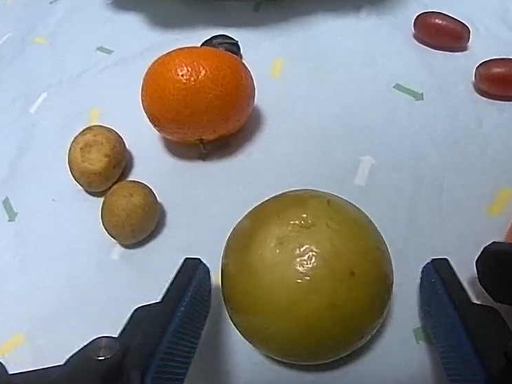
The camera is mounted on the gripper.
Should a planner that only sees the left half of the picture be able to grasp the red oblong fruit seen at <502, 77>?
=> no
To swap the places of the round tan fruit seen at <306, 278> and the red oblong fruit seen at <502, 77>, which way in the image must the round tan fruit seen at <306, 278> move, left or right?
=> right
